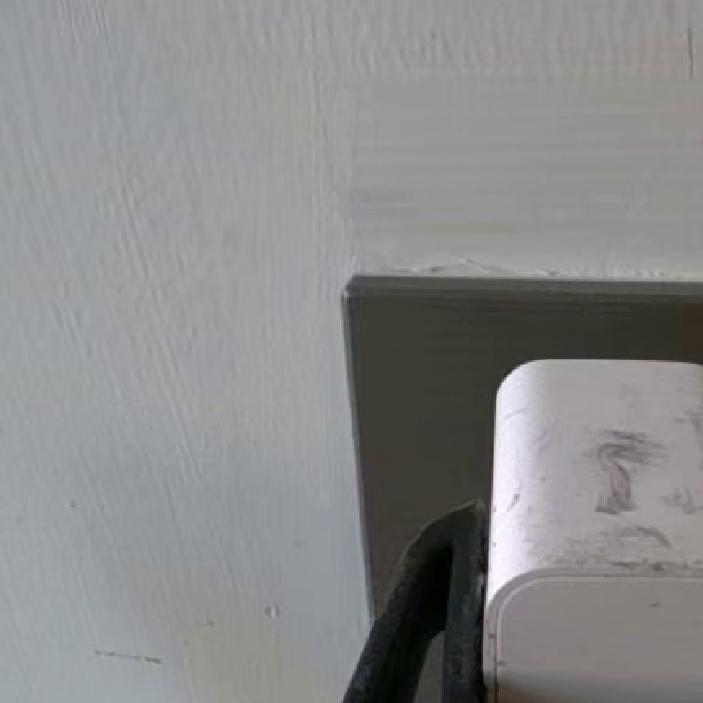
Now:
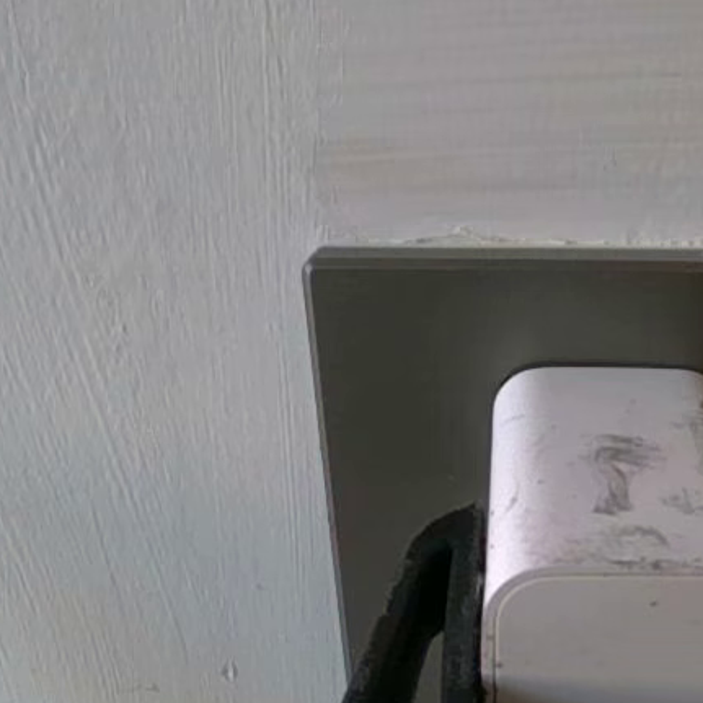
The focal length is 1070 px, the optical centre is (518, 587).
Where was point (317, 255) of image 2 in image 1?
[352, 282]
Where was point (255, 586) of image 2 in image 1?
[295, 541]
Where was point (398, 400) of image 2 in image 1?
[415, 397]
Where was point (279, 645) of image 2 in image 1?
[313, 590]
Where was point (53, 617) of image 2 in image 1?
[127, 563]
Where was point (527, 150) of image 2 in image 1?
[521, 201]
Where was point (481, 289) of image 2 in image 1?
[483, 312]
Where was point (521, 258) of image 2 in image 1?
[514, 288]
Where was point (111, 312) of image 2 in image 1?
[184, 319]
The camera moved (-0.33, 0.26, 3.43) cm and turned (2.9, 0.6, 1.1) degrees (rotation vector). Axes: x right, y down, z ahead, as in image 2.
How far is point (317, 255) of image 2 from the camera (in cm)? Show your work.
Same point in image 1: (352, 282)
Lens distortion: small
With the camera's turn undone = (352, 282) rotated by (-2.9, -0.6, -1.1) degrees = (337, 343)
Shift in y = 343 - 255 = 88 px
Pixels from centre = 343 - 587 = -244 px
Depth = (focal length * move down - pixels from centre * move ahead) / shift = (1070 * 0.26 - (-244) * 3.43) / 88 = (278.2 - (-836.92)) / 88 = 1115.12 / 88 = 12.7 cm
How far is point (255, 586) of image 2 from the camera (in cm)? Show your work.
Same point in image 1: (295, 541)
Lens distortion: small
With the camera's turn undone = (295, 541) rotated by (-2.9, -0.6, -1.1) degrees = (283, 600)
Shift in x = 283 - 255 = 28 px
Pixels from centre = 283 - 518 = -235 px
Depth = (focal length * move right - pixels from centre * move ahead) / shift = (1070 * (-0.33) - (-235) * 3.43) / 28 = (-353.1 - (-806.05)) / 28 = 452.95 / 28 = 16.2 cm
